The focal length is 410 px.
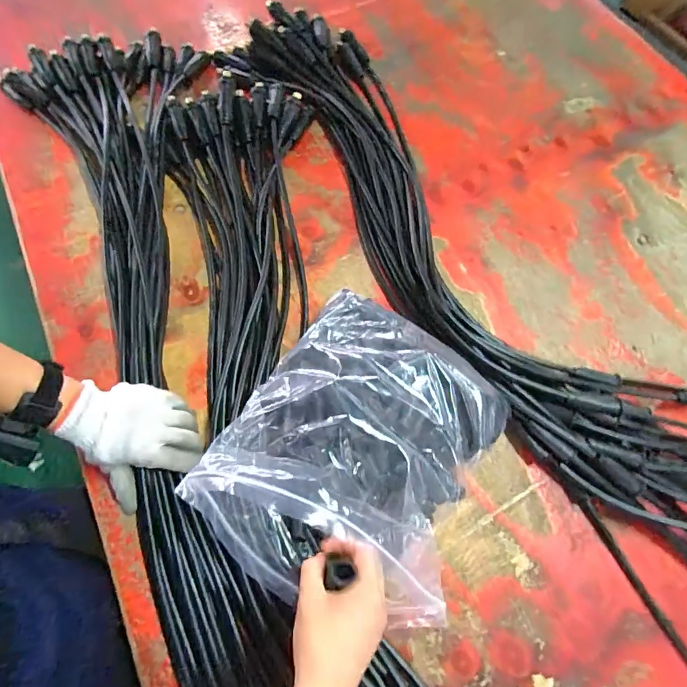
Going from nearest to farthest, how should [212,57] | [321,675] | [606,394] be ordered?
[321,675]
[606,394]
[212,57]

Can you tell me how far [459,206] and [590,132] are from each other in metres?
0.292

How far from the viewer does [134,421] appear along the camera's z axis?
456 millimetres

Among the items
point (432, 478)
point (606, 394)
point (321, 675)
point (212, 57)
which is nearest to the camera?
point (321, 675)

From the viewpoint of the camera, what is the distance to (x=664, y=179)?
69.7cm

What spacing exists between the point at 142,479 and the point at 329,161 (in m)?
0.563

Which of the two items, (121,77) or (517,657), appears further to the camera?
(121,77)

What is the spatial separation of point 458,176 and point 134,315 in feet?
1.856

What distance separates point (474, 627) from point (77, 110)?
0.960 meters

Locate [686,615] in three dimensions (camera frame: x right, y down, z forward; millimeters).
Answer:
(394, 312, 465)

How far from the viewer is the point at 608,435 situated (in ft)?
1.607

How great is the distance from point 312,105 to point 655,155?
611 mm

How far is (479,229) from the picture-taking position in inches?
25.72

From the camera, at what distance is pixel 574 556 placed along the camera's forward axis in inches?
18.69

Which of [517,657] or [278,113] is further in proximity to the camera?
[278,113]

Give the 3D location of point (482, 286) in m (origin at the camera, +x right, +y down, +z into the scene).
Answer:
(0.210, -0.086, 0.612)

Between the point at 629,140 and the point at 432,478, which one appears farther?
the point at 629,140

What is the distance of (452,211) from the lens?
2.189ft

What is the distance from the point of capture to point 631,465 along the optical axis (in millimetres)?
481

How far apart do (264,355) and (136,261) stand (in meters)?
0.260

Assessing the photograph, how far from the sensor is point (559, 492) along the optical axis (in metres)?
0.503

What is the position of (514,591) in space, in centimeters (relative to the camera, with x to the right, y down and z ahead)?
(19.5, 28.3, 46.2)

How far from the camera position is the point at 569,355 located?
572 mm
